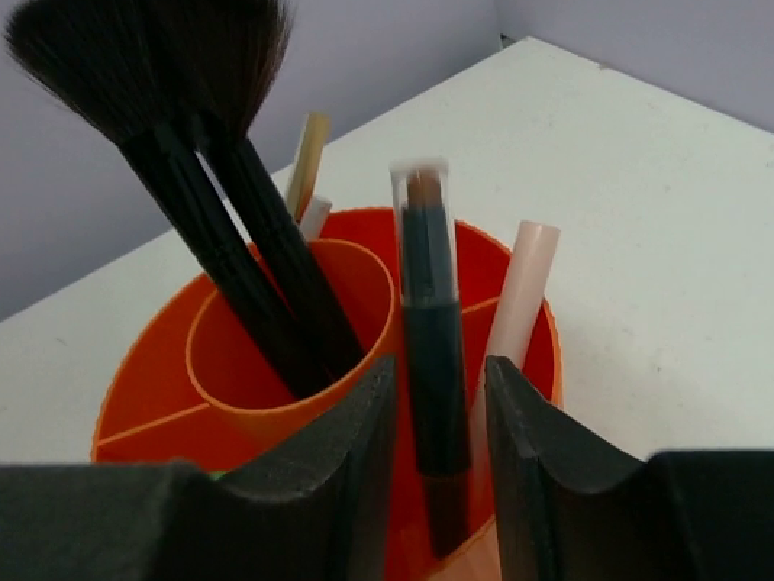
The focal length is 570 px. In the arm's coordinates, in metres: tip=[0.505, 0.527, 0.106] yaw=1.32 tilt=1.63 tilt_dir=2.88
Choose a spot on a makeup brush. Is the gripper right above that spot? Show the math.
Makeup brush: pixel (73, 36)
Going straight down, the gripper lands at: (438, 370)
Offset right in the image ≈ -0.076 m
Offset up in the image ≈ 0.053 m
Image right, in the arm's axes = (cos(yaw), sin(yaw)) = (cos(1.32), sin(1.32)) = (0.248, 0.969)
Image up, in the arm's axes = (-sin(yaw), cos(yaw)) = (-0.969, 0.248)
Move = offset right · image right + offset up · image up = -0.076 · (0.248, 0.969) + 0.053 · (-0.969, 0.248) = (-0.070, -0.060) m
Target = tip + move = (0.505, 0.527) + (-0.070, -0.060) = (0.435, 0.467) m
Distance to move = √((-0.070)² + (-0.060)²) = 0.092 m
Lined up (within 0.02 m)? 0.092 ≥ 0.02, so no
